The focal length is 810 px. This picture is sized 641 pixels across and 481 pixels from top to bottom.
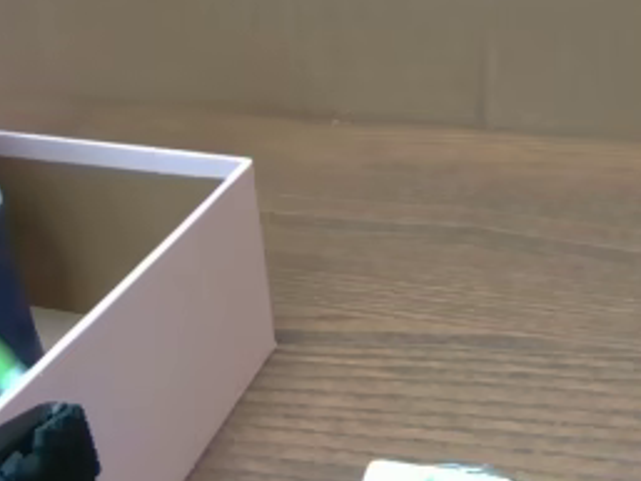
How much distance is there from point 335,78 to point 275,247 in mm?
200

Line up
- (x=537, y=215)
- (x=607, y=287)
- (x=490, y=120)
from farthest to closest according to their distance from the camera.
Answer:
(x=490, y=120), (x=537, y=215), (x=607, y=287)

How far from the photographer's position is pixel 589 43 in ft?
1.852

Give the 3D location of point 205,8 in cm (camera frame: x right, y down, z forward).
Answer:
(-9.0, -18.5, 65.5)

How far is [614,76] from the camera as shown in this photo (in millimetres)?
570

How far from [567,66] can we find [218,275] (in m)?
0.348

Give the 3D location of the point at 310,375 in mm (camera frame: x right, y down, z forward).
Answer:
(-3, 64, 404)

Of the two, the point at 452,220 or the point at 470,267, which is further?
the point at 452,220

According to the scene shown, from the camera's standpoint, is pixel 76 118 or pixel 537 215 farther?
pixel 76 118

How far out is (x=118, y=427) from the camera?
0.300 meters

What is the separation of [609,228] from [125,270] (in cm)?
28.5

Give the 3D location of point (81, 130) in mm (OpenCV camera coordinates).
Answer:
(-186, -89, 680)

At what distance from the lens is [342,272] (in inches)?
18.72

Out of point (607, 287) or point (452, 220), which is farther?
point (452, 220)

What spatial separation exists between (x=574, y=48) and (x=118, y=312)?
412mm

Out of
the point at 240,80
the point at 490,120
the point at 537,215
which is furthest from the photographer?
the point at 240,80

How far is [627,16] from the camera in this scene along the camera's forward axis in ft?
1.786

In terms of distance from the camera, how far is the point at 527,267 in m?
0.463

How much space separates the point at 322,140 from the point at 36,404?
40.7 centimetres

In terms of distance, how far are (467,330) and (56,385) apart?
0.218 meters

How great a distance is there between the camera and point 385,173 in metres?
0.582

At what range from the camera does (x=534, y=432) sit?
355 millimetres

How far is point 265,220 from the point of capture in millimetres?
535
